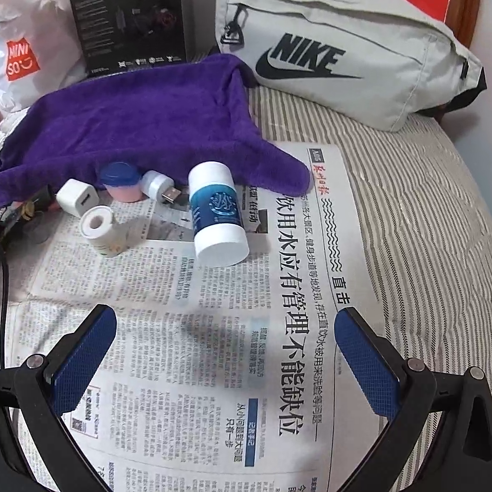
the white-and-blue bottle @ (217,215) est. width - 3.3 cm
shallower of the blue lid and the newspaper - The newspaper
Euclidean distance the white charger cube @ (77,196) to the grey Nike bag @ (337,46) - 32.9 cm
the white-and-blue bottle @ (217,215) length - 8.2 cm
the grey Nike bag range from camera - 22.8 cm
